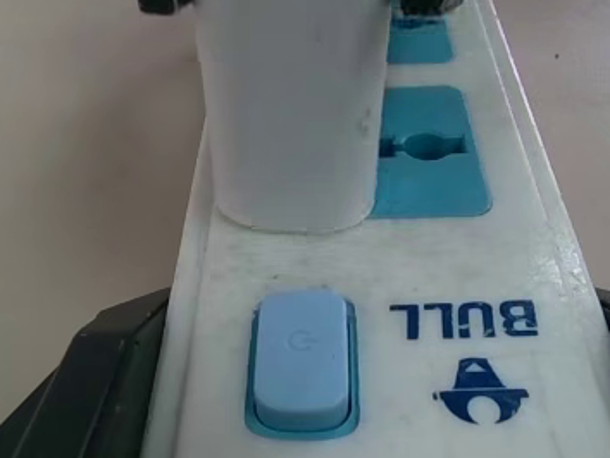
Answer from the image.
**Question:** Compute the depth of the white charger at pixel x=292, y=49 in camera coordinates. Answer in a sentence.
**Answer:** Along the camera's viewing axis, the white charger at pixel x=292, y=49 is 7.4 centimeters out.

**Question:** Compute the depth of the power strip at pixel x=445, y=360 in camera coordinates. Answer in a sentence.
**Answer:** Along the camera's viewing axis, the power strip at pixel x=445, y=360 is 8.3 centimeters out.

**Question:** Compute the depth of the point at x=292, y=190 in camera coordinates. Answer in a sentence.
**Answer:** Along the camera's viewing axis, the point at x=292, y=190 is 9.3 centimeters out.

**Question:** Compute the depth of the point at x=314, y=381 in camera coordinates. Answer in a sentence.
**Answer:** Along the camera's viewing axis, the point at x=314, y=381 is 7.8 centimeters out.

